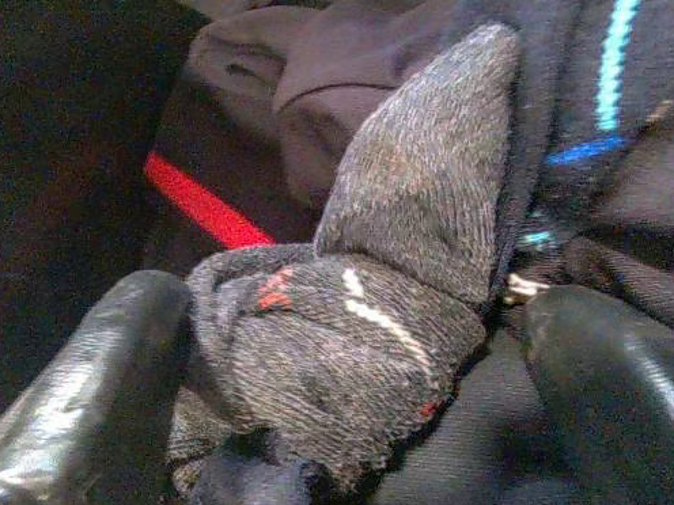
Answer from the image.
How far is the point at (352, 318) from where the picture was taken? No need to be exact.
4 inches.
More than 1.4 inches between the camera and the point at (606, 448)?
Yes.
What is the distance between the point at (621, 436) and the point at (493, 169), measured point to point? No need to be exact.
2 inches.
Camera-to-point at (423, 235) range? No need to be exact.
4 inches.
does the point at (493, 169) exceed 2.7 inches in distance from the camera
Yes.
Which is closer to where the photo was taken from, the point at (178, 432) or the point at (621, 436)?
The point at (621, 436).
